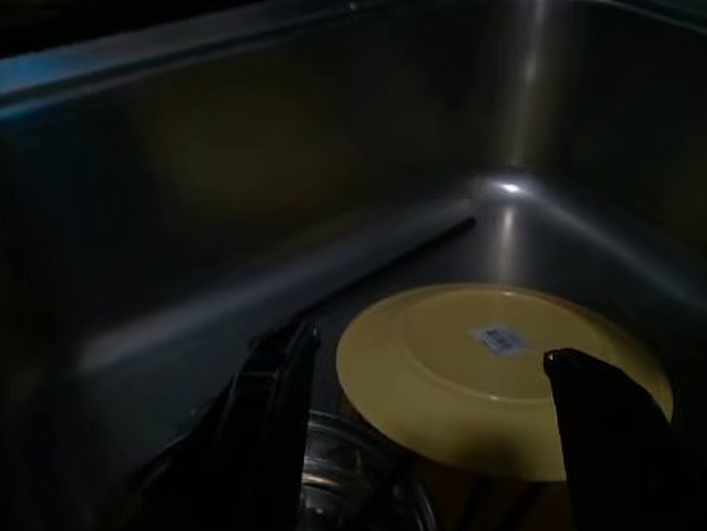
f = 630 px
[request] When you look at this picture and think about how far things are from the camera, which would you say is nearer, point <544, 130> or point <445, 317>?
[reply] Point <445, 317>.
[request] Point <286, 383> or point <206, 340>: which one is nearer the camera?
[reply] Point <286, 383>.
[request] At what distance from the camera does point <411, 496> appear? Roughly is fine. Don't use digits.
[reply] Three hundred twenty-nine millimetres.
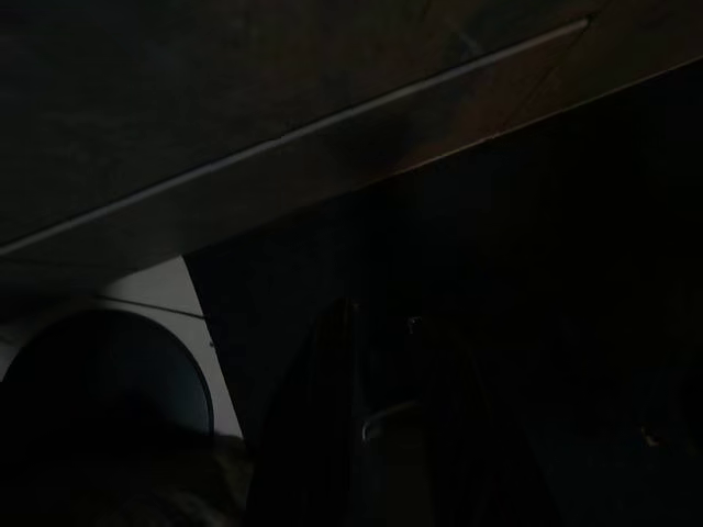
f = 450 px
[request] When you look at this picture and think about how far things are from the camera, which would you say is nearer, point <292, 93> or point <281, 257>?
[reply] Point <292, 93>.
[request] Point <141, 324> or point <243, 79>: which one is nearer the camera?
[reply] Point <243, 79>.
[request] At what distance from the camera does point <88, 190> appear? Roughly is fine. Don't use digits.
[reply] Two hundred ninety-six millimetres.
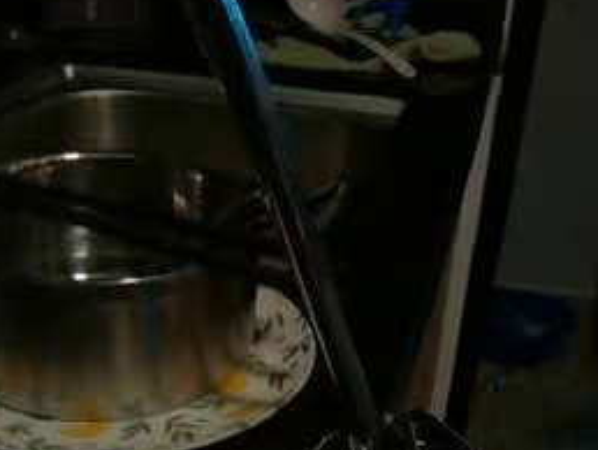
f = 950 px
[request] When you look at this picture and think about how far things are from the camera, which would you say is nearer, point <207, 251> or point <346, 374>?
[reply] Point <346, 374>.
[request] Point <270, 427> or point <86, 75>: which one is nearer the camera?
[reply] Point <270, 427>.
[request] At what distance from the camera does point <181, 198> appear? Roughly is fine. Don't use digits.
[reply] Four hundred sixty-nine millimetres.
